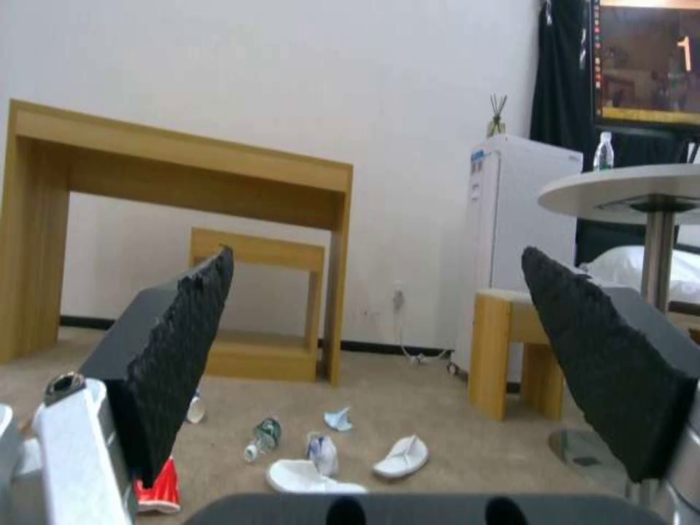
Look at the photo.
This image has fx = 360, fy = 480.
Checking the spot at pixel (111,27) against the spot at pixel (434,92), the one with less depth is the spot at pixel (111,27).
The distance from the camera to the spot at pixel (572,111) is 8.8 feet.
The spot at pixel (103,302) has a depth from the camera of 6.7 feet.
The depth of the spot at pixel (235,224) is 7.3 feet.
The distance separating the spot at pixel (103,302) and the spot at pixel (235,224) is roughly 2.7 feet.
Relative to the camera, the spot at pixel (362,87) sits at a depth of 7.8 feet.
